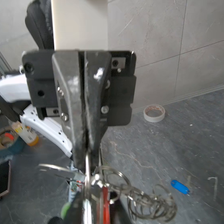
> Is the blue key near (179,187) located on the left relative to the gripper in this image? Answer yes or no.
no
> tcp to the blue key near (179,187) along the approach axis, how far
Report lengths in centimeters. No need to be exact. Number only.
21
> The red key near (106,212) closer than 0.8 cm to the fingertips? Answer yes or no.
no
